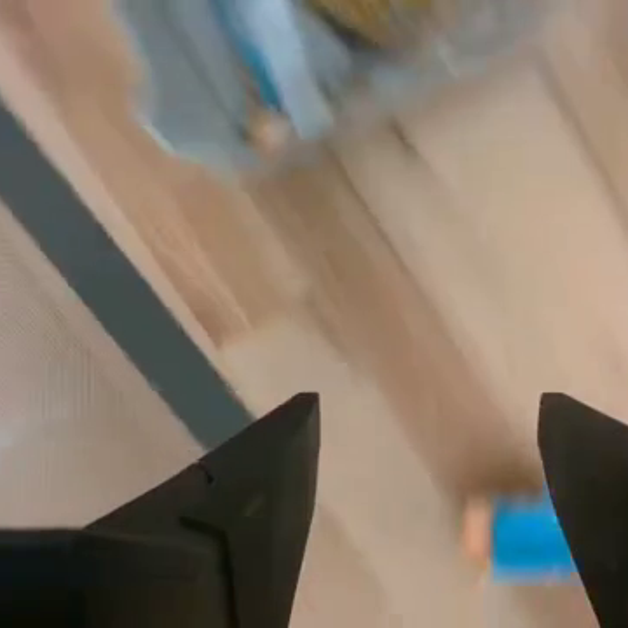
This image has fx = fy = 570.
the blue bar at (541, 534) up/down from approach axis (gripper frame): Down by 0.094 m.
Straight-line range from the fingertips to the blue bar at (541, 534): 0.129 m.
